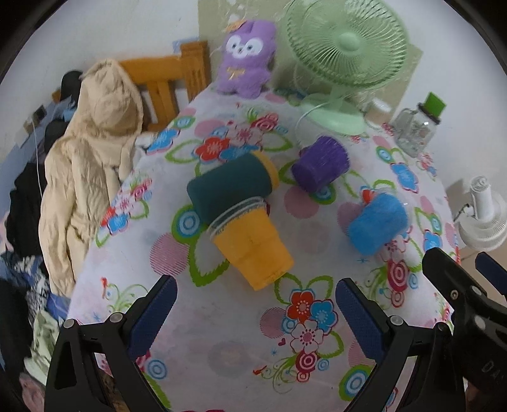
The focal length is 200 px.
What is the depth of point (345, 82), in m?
0.255
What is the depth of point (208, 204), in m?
0.221
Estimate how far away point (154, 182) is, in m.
0.283
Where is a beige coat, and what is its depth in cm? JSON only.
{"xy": [101, 123], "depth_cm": 38.5}
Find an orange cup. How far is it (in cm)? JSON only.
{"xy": [243, 232], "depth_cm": 18.4}
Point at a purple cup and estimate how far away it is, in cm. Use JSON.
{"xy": [324, 160], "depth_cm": 24.7}
